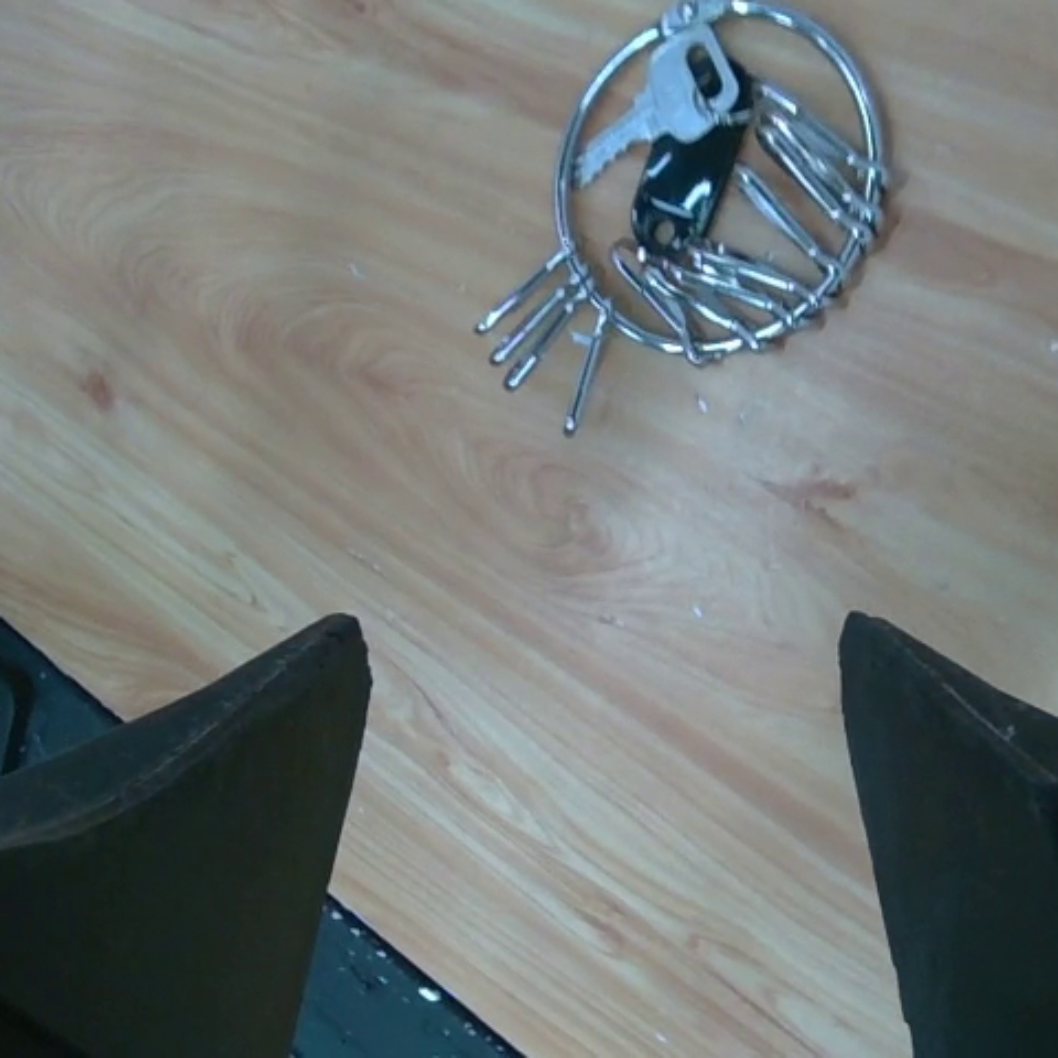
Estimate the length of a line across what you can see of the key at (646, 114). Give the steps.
Physical size ≈ 4.6 cm
Endpoints: (575, 168), (724, 57)
Apparent size = √((724 - 575)² + (168 - 57)²) = 186 px
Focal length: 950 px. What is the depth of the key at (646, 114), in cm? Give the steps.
Distance from the camera = focal length × physical size / apparent size = 950 × 4.6 / 186 = 23.5 cm
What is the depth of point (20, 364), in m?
0.360
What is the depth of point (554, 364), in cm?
26.0
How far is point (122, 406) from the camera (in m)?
0.338
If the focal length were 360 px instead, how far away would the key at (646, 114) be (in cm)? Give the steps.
Distance from the camera = focal length × physical size / apparent size = 360 × 4.6 / 186 = 8.9 cm
